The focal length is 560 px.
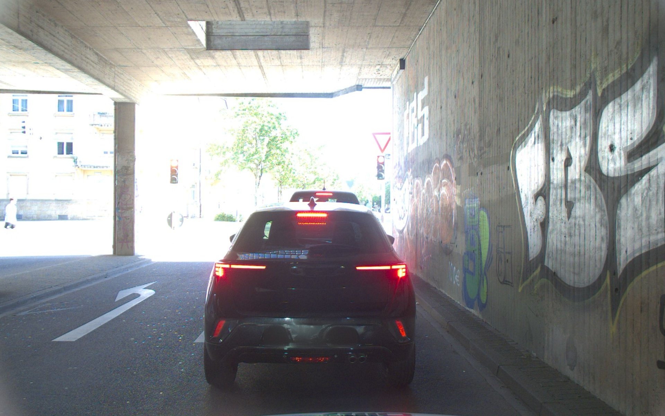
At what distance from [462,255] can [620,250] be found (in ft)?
14.3

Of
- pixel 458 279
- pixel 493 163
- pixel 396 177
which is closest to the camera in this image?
pixel 493 163

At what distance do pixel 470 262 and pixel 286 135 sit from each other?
51058 mm

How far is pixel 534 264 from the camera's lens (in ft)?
18.6

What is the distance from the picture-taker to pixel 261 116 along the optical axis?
5412 cm

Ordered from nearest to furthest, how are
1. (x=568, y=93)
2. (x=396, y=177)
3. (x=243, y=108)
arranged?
(x=568, y=93)
(x=396, y=177)
(x=243, y=108)

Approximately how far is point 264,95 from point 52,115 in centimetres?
3667

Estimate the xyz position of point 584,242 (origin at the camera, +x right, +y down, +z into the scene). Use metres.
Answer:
(2.03, 0.30, 4.62)

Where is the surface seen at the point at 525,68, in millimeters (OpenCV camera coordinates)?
(1984, -1365, 5902)

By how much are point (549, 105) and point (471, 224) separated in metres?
2.80

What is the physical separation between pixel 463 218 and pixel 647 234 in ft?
15.1

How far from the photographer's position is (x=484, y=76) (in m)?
7.28

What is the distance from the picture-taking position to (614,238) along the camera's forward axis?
13.7 feet

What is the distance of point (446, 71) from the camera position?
30.9ft

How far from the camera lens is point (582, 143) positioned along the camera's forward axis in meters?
4.69

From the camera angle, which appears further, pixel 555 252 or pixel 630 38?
pixel 555 252

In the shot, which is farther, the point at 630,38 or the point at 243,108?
the point at 243,108

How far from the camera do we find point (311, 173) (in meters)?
76.5

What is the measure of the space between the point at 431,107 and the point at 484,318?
466 centimetres

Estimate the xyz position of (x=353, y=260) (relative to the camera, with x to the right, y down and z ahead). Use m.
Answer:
(0.12, 0.42, 4.41)

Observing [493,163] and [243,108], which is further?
[243,108]

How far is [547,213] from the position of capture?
537cm

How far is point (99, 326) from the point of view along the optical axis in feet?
23.0
